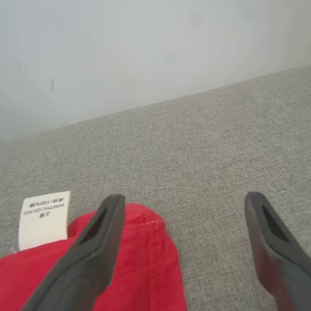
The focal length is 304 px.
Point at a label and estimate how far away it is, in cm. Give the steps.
Position in the image: (45, 219)
Edge pixels: (19, 220), (67, 220)
Span in pixels = 67 - 19 = 48 px
Physical span ≈ 2.5 cm
Depth = focal length * physical span / span in pixels = 304 * 2.5 / 48 = 15.8 cm
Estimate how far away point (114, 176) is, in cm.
21.1
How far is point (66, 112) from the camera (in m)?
0.453
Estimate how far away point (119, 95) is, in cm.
45.1
